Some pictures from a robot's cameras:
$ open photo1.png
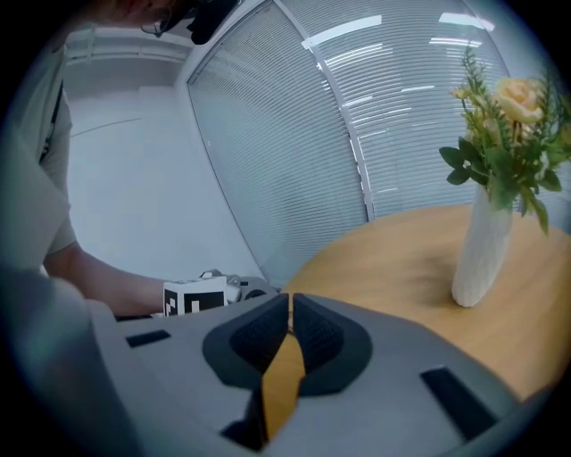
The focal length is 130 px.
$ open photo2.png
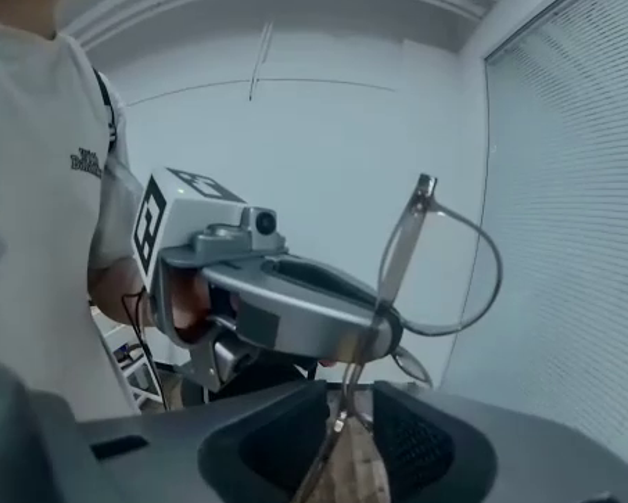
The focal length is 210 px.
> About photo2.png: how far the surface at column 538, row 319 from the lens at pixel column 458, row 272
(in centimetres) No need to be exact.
I get 63 cm.
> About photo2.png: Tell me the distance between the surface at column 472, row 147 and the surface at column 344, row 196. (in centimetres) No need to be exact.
Around 80 cm.
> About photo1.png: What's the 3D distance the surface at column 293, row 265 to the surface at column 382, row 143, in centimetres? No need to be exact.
Estimated: 105 cm.
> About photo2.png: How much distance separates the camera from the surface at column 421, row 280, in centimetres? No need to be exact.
116 cm from the camera.
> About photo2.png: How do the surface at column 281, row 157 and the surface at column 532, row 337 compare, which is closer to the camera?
The surface at column 532, row 337 sits closer.
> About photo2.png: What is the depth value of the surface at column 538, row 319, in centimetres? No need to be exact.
Looks like 48 cm.
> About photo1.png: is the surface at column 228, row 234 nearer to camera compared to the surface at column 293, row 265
no
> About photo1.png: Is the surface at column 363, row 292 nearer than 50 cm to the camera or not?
yes
